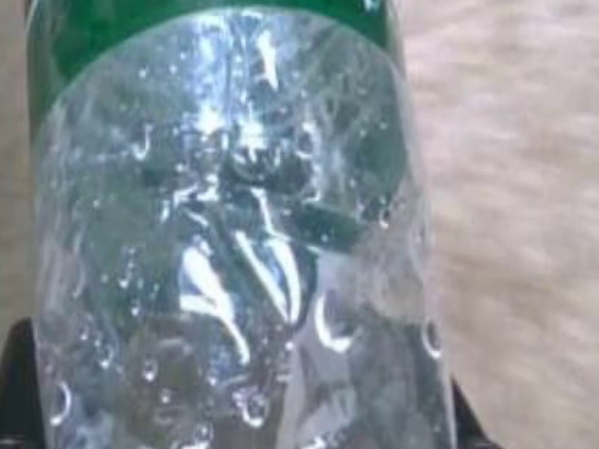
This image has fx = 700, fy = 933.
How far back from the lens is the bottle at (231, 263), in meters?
0.086 m
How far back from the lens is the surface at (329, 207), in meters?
0.092 m
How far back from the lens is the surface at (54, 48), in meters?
0.098 m
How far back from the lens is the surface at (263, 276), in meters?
0.086 m
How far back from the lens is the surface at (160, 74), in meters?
0.092 m
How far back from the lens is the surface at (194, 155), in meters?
0.089 m
